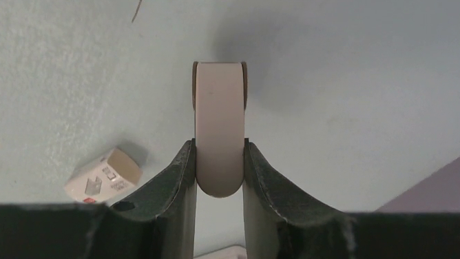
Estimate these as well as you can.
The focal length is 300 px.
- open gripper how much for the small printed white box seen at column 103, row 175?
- 3.3 cm
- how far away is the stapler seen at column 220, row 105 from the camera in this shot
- 13.4 cm
